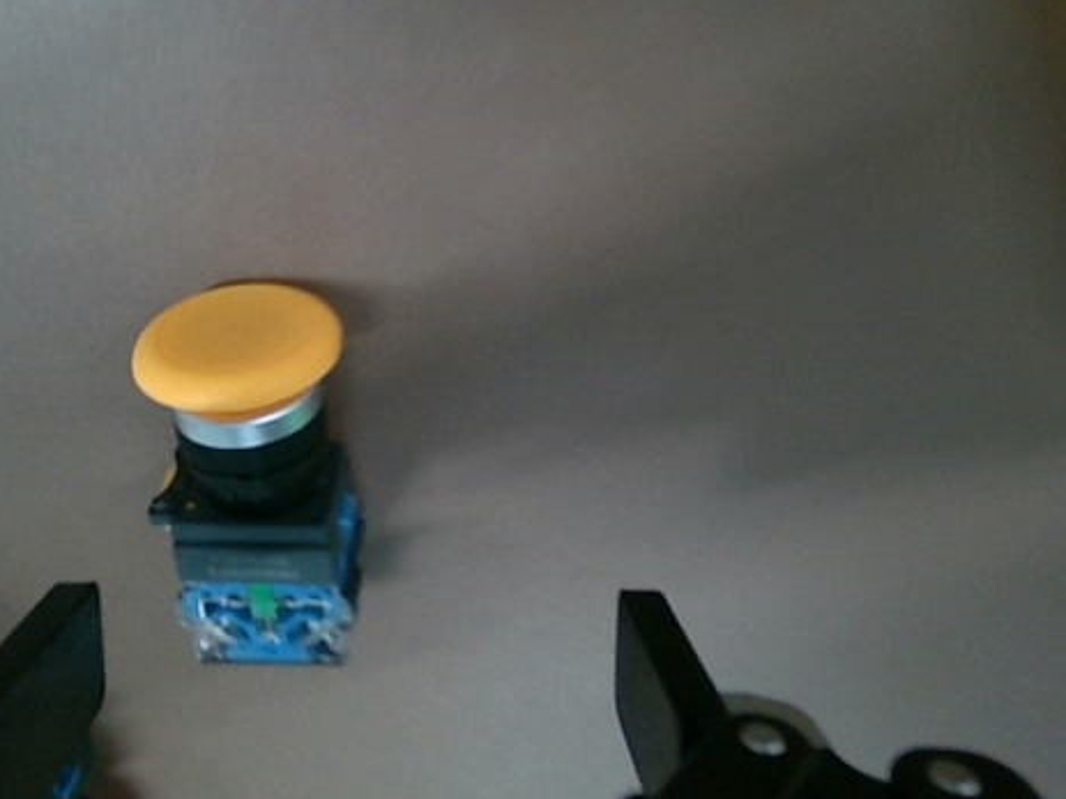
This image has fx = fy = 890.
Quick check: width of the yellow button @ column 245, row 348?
roughly 3.8 cm
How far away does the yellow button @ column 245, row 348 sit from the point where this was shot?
roughly 16.5 cm
